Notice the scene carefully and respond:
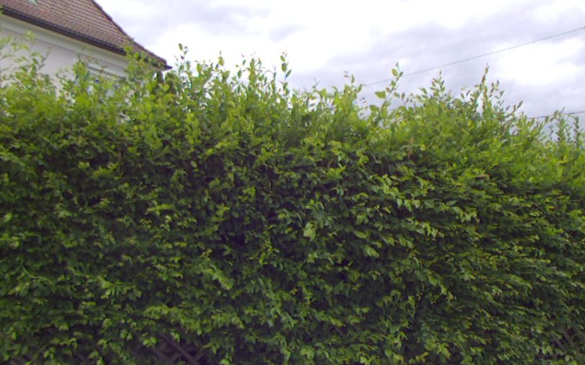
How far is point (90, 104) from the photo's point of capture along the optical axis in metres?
5.51

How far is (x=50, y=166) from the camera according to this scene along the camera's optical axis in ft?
17.4

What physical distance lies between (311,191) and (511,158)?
2661 mm

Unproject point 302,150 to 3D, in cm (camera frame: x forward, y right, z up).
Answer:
(645, 9, 27)

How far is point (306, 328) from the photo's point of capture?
6.32 metres

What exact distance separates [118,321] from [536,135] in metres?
5.92

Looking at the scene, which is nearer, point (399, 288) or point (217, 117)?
point (217, 117)

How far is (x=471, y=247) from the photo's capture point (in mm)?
7162

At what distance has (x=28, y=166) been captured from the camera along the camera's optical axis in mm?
5193

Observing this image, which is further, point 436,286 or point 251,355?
point 436,286

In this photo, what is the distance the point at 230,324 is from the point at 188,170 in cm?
129

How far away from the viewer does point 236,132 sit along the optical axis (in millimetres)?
6229

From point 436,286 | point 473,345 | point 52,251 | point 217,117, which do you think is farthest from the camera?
point 473,345

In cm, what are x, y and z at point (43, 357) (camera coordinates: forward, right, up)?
(499, -180, -121)

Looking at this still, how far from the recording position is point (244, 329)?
5957 mm

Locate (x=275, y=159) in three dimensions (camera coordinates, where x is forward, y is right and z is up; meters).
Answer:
(6.24, -0.15, 0.18)

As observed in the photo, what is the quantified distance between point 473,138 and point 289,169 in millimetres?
2350

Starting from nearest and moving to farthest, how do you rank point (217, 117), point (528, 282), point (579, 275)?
point (217, 117)
point (528, 282)
point (579, 275)

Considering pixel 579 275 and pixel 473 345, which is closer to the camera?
pixel 473 345

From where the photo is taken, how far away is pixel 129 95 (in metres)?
6.17

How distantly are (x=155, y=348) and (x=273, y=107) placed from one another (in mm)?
2281

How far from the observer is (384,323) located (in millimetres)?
6549

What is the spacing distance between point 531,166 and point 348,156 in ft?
8.78
